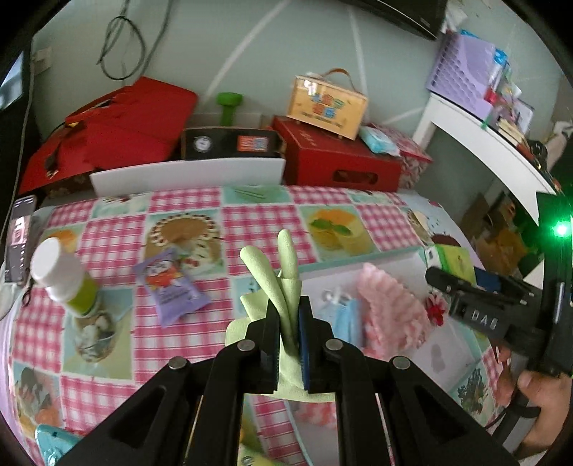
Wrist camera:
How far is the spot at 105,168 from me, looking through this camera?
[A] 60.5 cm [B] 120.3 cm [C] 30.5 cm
[C]
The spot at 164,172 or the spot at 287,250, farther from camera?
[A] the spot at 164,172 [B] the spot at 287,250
[A]
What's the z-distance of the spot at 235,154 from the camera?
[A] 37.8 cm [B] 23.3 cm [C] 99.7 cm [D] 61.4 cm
[A]
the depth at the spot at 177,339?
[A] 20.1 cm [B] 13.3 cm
[A]
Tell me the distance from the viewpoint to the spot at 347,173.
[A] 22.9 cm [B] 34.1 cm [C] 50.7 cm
[C]
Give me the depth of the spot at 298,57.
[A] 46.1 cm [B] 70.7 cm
[A]
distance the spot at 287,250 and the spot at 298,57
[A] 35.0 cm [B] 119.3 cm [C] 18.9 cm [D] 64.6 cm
[D]
